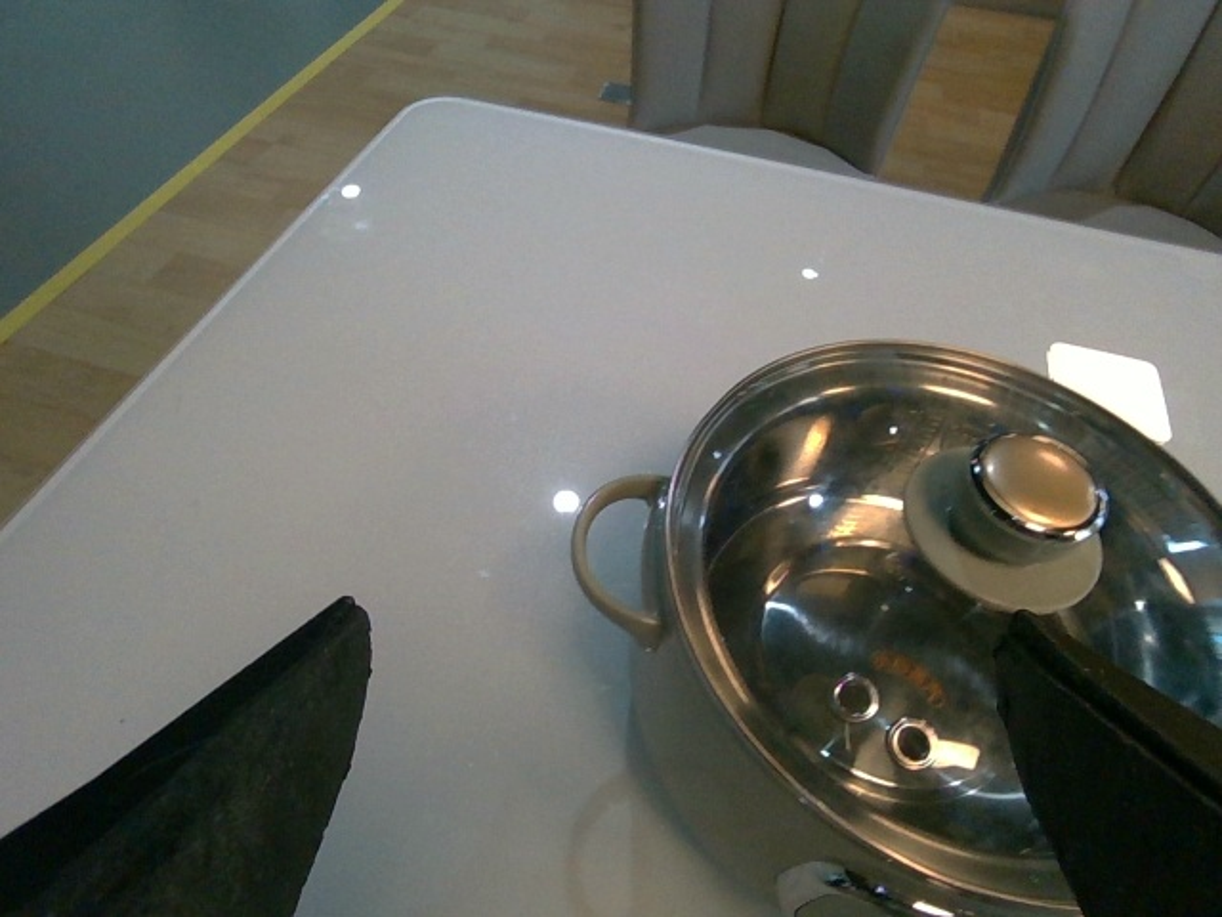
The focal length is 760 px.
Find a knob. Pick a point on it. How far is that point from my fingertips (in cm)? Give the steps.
Where the fingertips would meet: pixel (675, 629), depth ~ 10.2 cm
Knob: pixel (1037, 484), depth ~ 25.1 cm
Forward = object depth - fingertip depth = 25.1 - 10.2 = 14.9 cm
Right of the fingertips ~ 13.4 cm
Down from the fingertips ~ -1.6 cm
Total distance = sqrt(forward**2 + right**2 + down**2) = sqrt(14.9**2 + 13.4**2 + (-1.6)**2) = 20.1 cm
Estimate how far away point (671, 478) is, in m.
0.319
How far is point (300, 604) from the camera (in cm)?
42.4
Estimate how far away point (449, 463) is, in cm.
49.1
